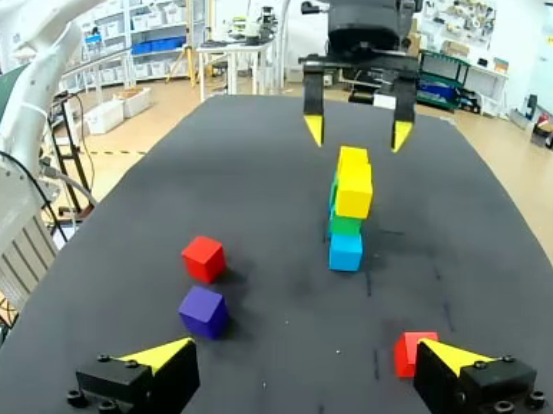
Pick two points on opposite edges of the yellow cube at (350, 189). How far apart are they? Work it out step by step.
Real size ≈ 3.3 cm
Endpoints: (337, 188), (372, 192)
Size in the image = sqrt((372 - 337)^2 + (192 - 188)^2) = 35 px
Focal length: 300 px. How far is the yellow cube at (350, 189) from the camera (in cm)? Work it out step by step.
Distance from the camera = focal length * real size / size in the image = 300 * 3.3 / 35 = 28.3 cm
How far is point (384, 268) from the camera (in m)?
0.326
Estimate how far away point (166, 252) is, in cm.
31.0
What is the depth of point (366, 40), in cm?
24.3
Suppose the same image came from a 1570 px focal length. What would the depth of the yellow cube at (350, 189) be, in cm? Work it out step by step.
Distance from the camera = focal length * real size / size in the image = 1570 * 3.3 / 35 = 148.0 cm
